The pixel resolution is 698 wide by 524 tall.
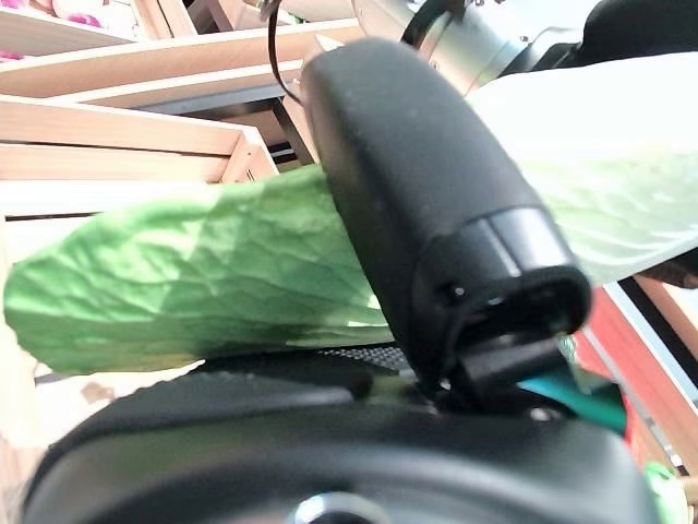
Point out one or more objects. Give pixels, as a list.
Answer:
- leaf (164, 274)

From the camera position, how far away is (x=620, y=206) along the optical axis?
78 millimetres

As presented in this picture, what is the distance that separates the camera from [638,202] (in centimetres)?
7.8

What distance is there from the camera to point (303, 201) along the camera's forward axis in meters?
0.069
